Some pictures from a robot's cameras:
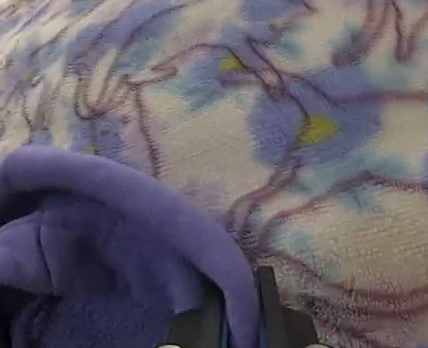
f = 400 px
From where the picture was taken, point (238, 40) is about 19.4 cm away.
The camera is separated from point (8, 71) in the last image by 30.5 cm.
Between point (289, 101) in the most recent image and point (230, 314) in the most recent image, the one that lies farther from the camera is point (289, 101) in the most recent image.
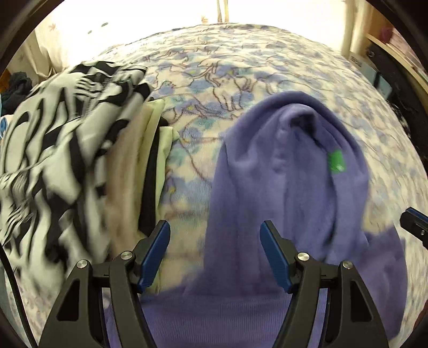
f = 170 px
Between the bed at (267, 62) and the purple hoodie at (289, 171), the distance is 34.3 cm.
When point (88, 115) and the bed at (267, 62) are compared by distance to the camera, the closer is point (88, 115).
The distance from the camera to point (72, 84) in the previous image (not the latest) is 24.4 cm.
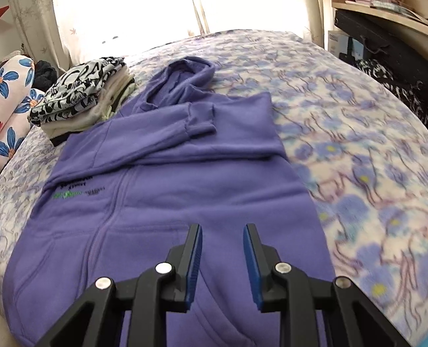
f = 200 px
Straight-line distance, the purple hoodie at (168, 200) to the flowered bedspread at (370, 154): 31.4 cm.
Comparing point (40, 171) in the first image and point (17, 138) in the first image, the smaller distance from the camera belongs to point (40, 171) in the first image.
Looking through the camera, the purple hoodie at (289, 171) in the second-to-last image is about 17.4 cm away.
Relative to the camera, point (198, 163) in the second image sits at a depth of 22.1 cm.
